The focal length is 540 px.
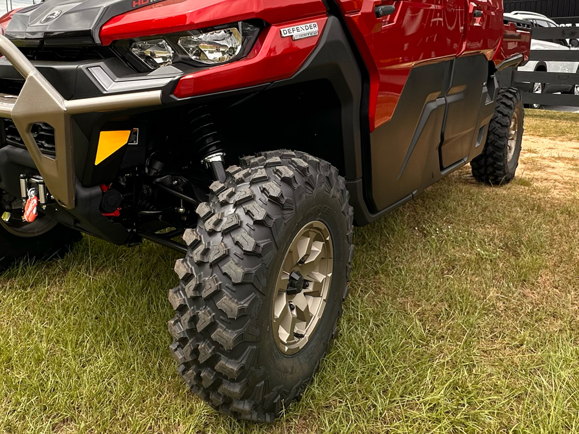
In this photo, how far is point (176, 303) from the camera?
1.68 meters

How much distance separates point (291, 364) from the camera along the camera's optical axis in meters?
1.86

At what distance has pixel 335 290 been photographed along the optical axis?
2080 mm

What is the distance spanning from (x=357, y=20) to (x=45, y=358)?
1.75 metres

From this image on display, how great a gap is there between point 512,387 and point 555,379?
6.5 inches

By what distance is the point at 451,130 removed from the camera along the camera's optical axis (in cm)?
310

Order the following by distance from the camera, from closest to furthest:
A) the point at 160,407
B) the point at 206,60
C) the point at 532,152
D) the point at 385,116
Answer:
the point at 206,60, the point at 160,407, the point at 385,116, the point at 532,152

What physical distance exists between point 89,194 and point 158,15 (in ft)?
2.02

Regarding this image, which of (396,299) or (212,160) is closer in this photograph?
(212,160)

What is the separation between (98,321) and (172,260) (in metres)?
0.67

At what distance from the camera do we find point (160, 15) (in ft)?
5.14

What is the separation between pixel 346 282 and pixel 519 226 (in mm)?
1967

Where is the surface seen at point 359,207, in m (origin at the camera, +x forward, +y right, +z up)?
(2.32, 0.29, 0.05)

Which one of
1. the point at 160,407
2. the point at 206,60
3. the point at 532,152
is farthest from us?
the point at 532,152

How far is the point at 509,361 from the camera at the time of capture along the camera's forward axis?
2193mm

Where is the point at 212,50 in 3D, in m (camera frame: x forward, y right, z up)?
(1.62, -0.24, 0.52)

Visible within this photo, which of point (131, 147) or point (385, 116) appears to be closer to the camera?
point (131, 147)

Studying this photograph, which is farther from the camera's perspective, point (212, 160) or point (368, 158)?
point (368, 158)

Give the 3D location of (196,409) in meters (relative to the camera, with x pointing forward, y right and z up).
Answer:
(1.93, -0.32, -0.64)

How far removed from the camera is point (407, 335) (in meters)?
2.34

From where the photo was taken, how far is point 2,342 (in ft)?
7.27

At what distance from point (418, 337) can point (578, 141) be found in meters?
5.76

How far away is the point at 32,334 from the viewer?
2283 millimetres
